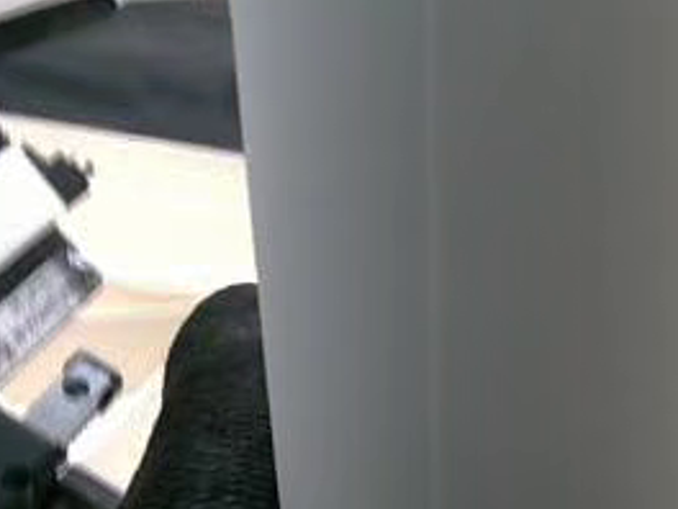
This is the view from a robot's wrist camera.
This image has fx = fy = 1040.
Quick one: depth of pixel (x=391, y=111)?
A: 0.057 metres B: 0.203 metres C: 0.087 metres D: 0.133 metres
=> A: 0.057 metres
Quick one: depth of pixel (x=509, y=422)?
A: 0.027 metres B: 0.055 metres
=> B: 0.055 metres
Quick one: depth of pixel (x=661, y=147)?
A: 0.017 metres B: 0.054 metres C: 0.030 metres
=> B: 0.054 metres
